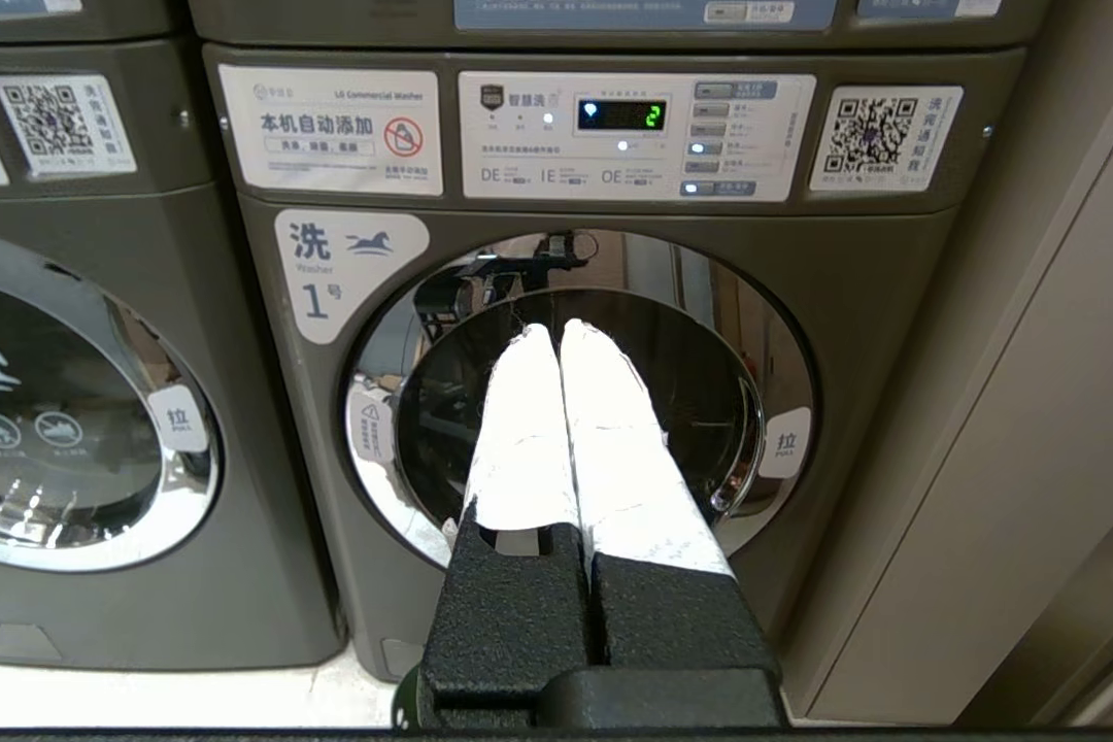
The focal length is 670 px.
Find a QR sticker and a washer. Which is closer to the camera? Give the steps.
QR sticker: pixel (62, 111), depth ≈ 59.5 cm
Washer: pixel (75, 503), depth ≈ 91.2 cm
Depths: 59.5 < 91.2
Answer: QR sticker
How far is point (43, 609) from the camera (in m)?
1.042
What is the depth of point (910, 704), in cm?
104.6
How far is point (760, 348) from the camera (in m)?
0.692
